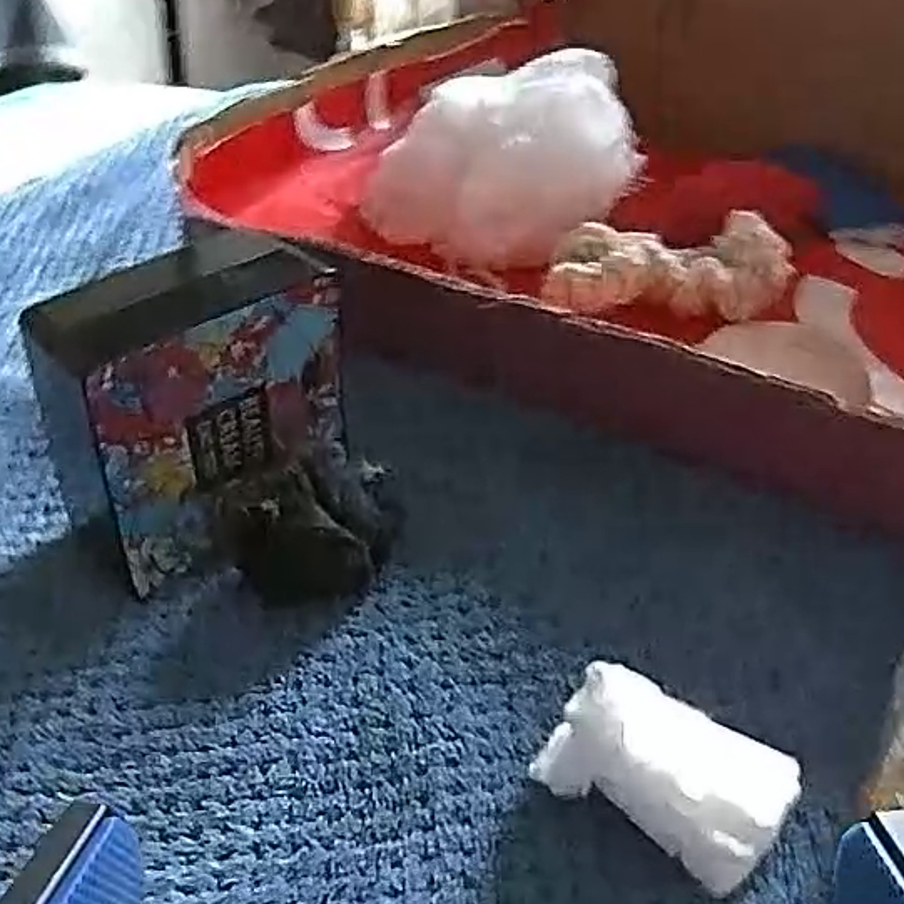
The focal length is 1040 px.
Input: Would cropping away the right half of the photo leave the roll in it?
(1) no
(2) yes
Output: (1) no
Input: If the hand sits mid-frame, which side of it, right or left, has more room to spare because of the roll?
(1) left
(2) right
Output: (1) left
